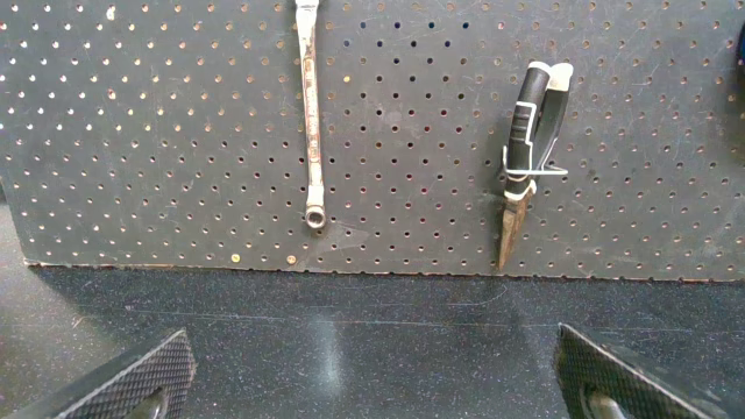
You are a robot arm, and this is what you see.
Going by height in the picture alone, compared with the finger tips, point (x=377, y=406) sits lower.
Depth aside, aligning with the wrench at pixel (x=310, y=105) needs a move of 58 millimetres to the left and 15 millimetres up.
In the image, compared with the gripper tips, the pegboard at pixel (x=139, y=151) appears higher.
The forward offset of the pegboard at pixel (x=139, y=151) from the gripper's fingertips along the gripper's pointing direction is 231 millimetres.
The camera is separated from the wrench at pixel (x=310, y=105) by 299 millimetres.
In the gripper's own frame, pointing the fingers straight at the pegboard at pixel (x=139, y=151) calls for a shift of 211 millimetres to the left and 26 millimetres down.
